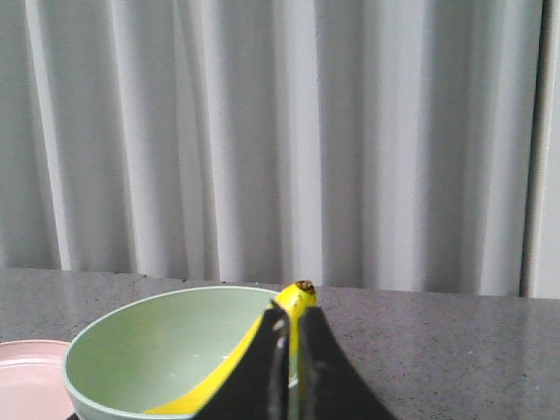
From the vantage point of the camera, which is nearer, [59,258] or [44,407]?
[44,407]

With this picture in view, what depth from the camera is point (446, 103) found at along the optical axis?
0.631m

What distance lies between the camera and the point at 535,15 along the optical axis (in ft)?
1.891

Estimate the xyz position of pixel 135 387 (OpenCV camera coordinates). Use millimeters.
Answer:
(-123, 151, 429)

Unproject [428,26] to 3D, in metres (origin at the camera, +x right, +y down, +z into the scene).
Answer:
(0.182, -0.224, 0.606)

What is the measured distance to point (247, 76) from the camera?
0.680m

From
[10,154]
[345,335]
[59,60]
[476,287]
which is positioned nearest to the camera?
[345,335]

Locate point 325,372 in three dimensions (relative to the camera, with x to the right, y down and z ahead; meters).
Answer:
(0.008, 0.028, 0.086)

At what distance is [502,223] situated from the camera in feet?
2.111

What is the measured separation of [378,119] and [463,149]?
118 millimetres

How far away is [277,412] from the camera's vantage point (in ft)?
0.297

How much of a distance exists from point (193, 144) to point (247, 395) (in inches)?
26.63

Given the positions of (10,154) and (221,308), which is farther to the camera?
(10,154)

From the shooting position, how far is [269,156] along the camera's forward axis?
0.707m

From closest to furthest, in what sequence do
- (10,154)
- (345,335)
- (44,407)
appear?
(44,407) → (345,335) → (10,154)

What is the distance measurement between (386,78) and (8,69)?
1.872 ft

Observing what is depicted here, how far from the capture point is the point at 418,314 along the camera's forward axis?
0.623 metres

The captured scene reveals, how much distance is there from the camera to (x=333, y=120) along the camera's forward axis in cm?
66.5

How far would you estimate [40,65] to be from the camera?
745 mm

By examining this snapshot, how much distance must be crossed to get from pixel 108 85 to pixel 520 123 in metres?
0.574

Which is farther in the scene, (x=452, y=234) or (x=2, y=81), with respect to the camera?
(x=2, y=81)

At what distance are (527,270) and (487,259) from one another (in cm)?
5.3

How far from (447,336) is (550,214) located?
21.2 cm
